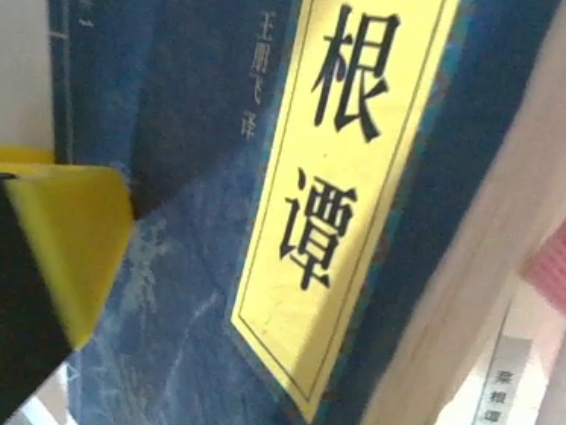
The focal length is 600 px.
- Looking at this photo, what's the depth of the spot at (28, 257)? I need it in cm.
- 10.4cm
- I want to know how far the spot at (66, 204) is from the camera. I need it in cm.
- 11.1cm
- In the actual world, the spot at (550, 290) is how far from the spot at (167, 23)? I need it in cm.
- 9.4cm
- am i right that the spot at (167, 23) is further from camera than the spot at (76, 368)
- No
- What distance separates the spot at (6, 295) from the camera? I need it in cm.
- 10.2cm
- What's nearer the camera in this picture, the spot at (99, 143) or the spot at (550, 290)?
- The spot at (550, 290)
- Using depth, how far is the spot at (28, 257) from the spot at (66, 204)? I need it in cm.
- 1.3cm
